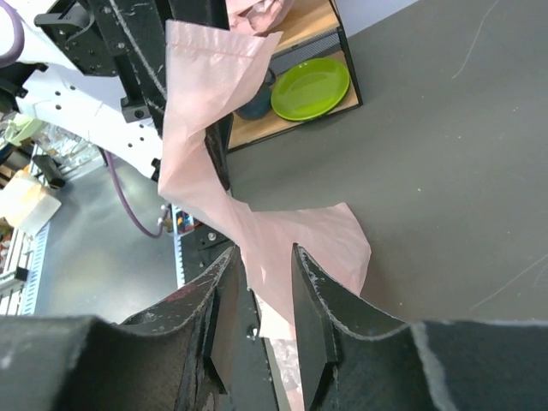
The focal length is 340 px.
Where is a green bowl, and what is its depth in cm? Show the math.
Location: (311, 89)
Endpoints: (272, 108), (347, 71)
Apparent size = sqrt((347 - 272)**2 + (108 - 71)**2) = 84 px
Actual size ~ 15.1 cm
Distance from the camera = focal length * actual size / apparent size = 340 * 15.1 / 84 = 61.1 cm
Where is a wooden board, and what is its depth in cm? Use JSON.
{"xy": [246, 132], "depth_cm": 66.9}
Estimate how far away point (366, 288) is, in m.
0.451
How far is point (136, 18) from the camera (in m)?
0.161
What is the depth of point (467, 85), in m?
0.540
